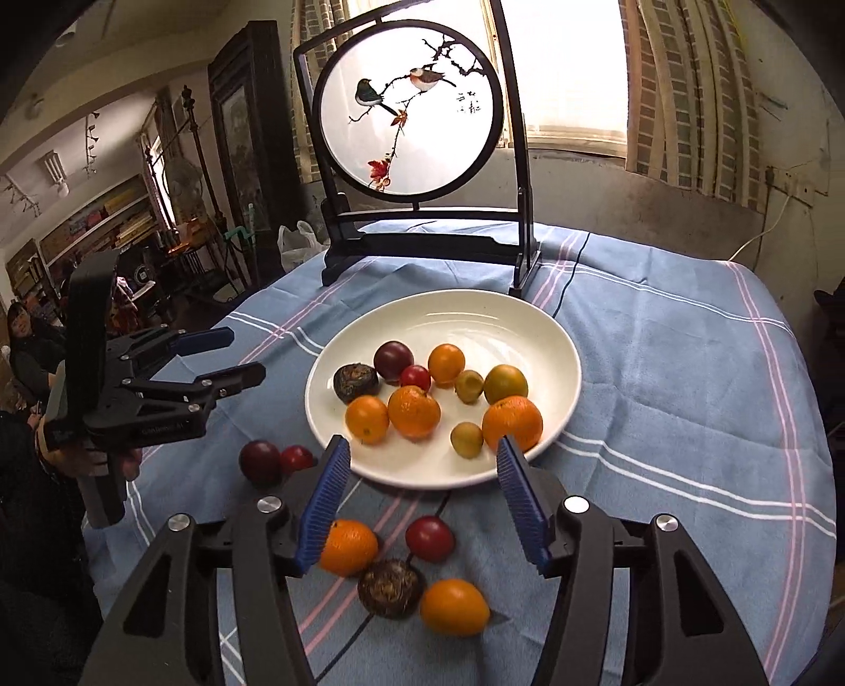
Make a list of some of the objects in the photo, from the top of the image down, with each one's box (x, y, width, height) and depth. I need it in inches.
- round framed bird screen: [312, 20, 192, 183]; 14.2 in
- white plastic bag: [278, 221, 51, 52]; 50.1 in
- white oval plate: [305, 290, 276, 200]; 14.1 in
- orange fruit: [428, 344, 38, 42]; 11.6 in
- dark brown water chestnut: [333, 363, 47, 42]; 11.7 in
- red cherry tomato: [400, 365, 31, 28]; 11.4 in
- orange fruit: [387, 386, 54, 54]; 9.7 in
- orange fruit: [344, 395, 45, 50]; 9.9 in
- orange fruit: [482, 396, 61, 56]; 8.6 in
- red cherry tomato: [239, 440, 43, 48]; 9.5 in
- red cherry tomato: [280, 445, 35, 30]; 9.8 in
- red cherry tomato: [405, 516, 50, 47]; 7.2 in
- orange fruit: [319, 520, 60, 57]; 6.9 in
- dark brown water chestnut: [358, 559, 66, 60]; 6.4 in
- orange fruit: [420, 579, 71, 57]; 5.5 in

